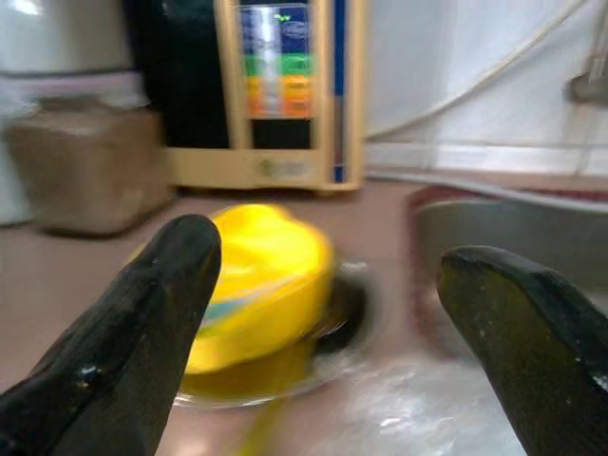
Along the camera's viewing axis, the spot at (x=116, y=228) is 356 mm out.
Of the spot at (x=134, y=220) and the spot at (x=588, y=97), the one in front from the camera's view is the spot at (x=134, y=220).
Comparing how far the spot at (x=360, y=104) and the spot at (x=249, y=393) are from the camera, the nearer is the spot at (x=249, y=393).
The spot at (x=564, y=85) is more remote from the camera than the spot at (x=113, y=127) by 139 mm.
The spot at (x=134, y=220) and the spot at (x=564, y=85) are 529 mm apart.
